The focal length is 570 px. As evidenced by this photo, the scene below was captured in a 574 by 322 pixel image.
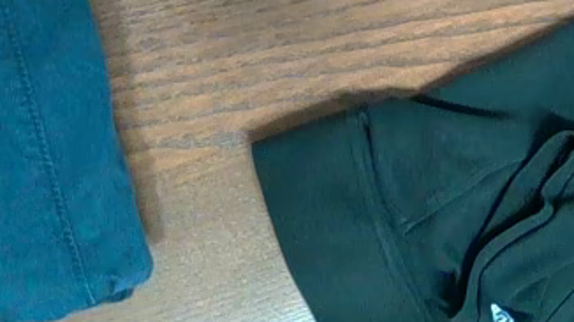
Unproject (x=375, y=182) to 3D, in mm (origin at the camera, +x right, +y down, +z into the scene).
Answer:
(55, 13, 349)

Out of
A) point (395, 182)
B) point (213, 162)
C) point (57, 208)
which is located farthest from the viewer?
point (213, 162)

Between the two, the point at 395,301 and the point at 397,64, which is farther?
the point at 397,64

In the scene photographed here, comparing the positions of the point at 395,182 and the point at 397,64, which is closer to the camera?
the point at 395,182

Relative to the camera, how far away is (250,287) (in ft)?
1.205

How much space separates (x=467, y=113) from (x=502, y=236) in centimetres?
8.6

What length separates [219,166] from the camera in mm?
377

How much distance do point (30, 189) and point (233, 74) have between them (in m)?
0.142

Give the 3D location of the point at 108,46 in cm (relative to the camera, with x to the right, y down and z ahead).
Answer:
(-10.7, -6.9, 38.5)

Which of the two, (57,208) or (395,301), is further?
(395,301)

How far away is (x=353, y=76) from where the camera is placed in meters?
0.384

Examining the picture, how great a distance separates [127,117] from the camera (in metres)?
0.380

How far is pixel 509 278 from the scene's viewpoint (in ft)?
1.110

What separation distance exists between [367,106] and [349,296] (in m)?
0.120

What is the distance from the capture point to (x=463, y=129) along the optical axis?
352mm

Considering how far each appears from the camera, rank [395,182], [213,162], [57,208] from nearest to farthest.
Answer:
1. [57,208]
2. [395,182]
3. [213,162]

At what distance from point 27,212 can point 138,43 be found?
138mm

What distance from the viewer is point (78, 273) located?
296 mm

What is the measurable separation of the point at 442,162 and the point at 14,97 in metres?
0.231

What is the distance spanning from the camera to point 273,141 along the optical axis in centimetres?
36.1

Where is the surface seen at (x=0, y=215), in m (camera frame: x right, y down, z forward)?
(-0.131, 0.026, 0.289)

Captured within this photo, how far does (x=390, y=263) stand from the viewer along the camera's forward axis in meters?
0.351

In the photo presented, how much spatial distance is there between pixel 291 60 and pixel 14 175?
6.86 inches
